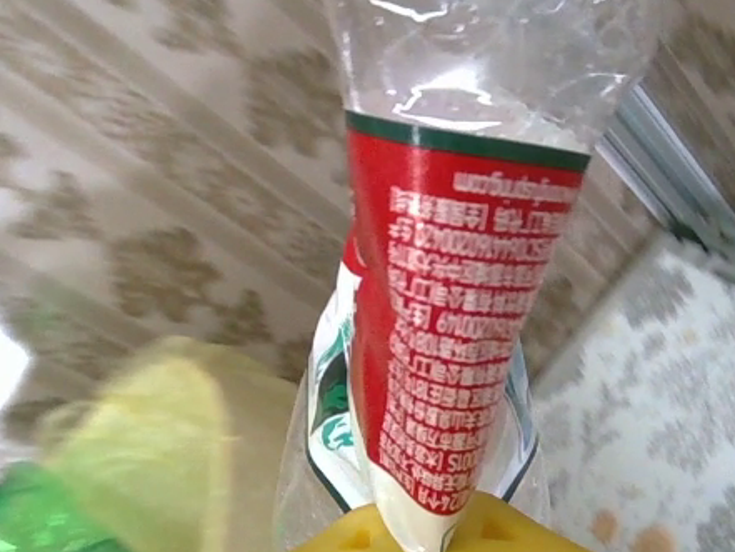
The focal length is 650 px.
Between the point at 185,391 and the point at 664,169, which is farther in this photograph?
the point at 664,169

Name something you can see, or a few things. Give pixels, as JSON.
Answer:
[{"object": "crushed clear red-labelled plastic bottle", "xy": [452, 349]}]

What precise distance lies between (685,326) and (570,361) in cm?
9.7

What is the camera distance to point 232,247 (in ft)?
1.453

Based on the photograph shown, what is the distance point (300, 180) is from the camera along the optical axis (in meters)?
0.442

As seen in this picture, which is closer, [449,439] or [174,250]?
[449,439]

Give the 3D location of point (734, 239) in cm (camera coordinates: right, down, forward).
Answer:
(28.8, -2.9, 49.0)

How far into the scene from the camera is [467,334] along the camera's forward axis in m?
0.065

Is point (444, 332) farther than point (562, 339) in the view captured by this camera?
No

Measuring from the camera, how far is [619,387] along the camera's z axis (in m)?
0.470

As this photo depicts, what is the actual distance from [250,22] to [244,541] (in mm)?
310

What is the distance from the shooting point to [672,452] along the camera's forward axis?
0.411 metres

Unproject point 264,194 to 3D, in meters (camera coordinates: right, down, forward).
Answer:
(-0.067, -0.054, 0.437)

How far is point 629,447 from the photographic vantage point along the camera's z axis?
43.7 cm

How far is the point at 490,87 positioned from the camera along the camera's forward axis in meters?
0.063

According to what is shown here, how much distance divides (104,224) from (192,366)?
0.176 meters

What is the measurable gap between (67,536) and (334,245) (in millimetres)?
242

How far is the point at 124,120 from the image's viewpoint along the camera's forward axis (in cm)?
39.7
